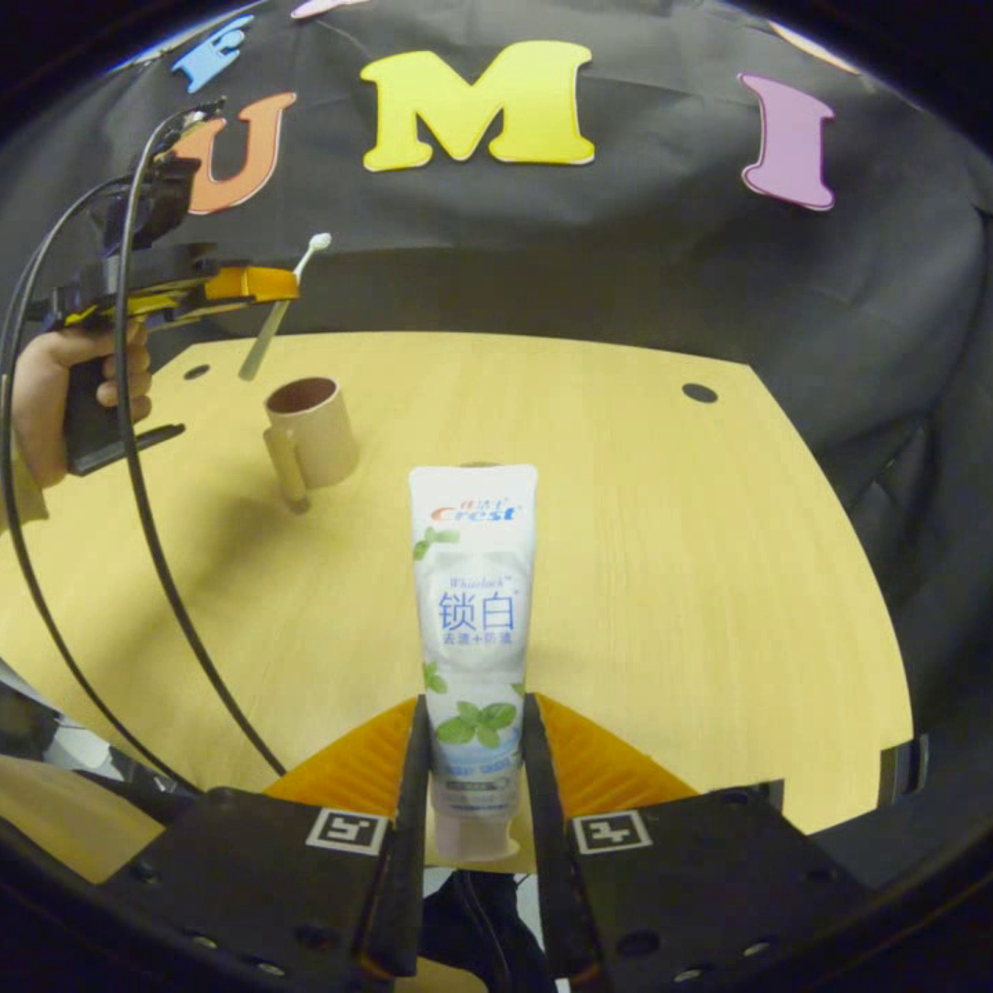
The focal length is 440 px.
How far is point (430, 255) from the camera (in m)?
0.58
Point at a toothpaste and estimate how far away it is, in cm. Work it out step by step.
Position in the image: (472, 608)
Edges: (422, 664), (526, 664)
Apparent size = 526 - 422 = 104 px
Physical size ≈ 2.9 cm
Distance = focal length × physical size / apparent size = 440 × 2.9 / 104 = 12.3 cm
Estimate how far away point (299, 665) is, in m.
0.30
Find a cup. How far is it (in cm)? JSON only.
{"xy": [312, 425], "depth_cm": 38.5}
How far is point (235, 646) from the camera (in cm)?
30.6
